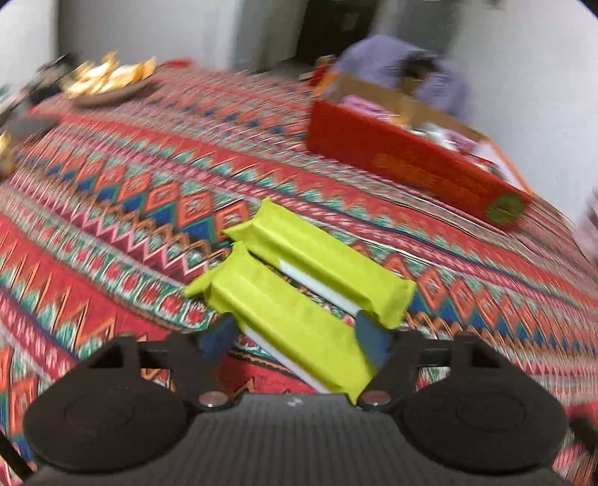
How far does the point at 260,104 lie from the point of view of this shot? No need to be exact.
The camera is 16 inches from the point at 260,104.

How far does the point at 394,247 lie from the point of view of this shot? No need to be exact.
The camera is 10 inches from the point at 394,247.

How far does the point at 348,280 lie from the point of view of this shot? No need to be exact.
The camera is 7 inches from the point at 348,280.

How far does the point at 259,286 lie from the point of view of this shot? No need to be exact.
The camera is 7 inches from the point at 259,286.

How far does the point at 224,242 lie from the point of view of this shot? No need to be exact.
The camera is 8 inches from the point at 224,242.

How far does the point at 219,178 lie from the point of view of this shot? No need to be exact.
The camera is 10 inches from the point at 219,178.

